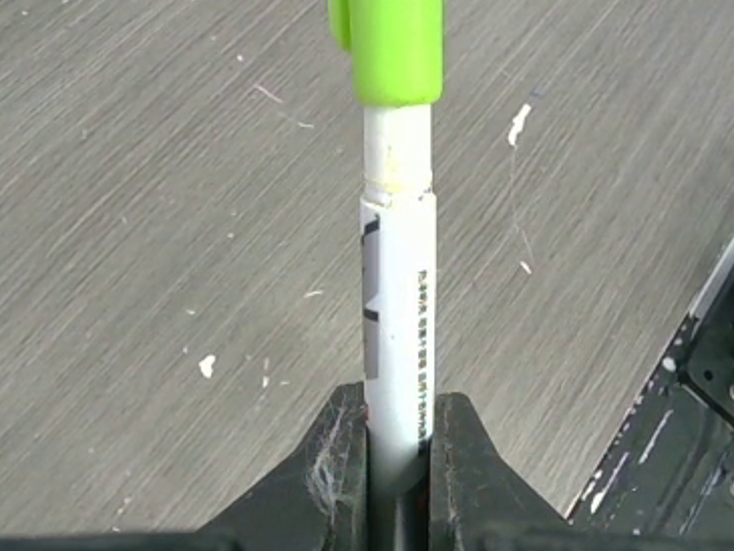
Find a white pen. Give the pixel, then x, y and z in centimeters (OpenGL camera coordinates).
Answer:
(399, 298), at (0.4, -0.3, -10.3)

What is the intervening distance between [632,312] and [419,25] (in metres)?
0.397

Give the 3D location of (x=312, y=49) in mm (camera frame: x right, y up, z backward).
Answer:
(-30, 126, -449)

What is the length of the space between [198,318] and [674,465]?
27.0 centimetres

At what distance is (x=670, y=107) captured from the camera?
1.691 feet

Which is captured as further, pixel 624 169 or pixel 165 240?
pixel 624 169

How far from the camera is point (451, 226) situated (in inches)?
17.23

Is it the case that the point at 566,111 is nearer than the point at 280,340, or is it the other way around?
the point at 280,340

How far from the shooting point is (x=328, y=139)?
17.05 inches

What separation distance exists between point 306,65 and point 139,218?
5.11 inches

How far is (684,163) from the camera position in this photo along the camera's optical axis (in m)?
0.503

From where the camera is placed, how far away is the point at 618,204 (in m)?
0.476

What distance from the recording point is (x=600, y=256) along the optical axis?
460 mm

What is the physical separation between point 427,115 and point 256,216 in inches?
12.47

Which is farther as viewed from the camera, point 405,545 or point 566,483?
point 566,483

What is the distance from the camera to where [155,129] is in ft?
1.332

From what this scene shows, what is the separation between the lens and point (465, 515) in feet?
0.280

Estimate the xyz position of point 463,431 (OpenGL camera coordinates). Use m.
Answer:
(0.015, -0.023, -0.117)
